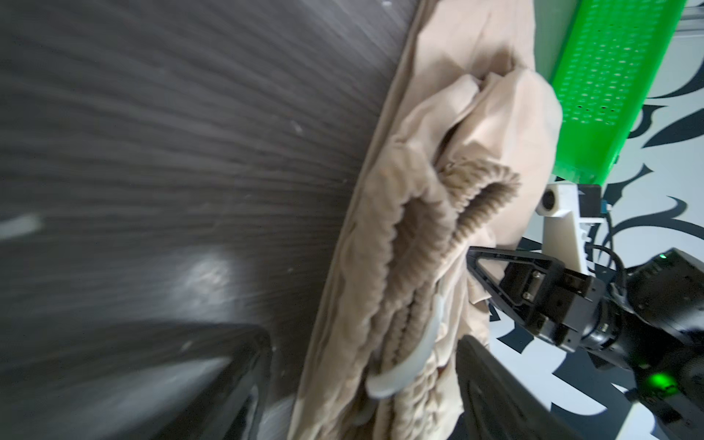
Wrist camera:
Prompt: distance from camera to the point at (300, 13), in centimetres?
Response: 6.7

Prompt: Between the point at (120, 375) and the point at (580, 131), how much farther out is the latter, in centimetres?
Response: 26.1

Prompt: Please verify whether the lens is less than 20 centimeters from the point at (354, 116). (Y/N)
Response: Y

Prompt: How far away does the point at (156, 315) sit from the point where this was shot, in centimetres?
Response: 6.4

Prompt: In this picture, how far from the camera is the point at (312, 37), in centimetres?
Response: 7.1

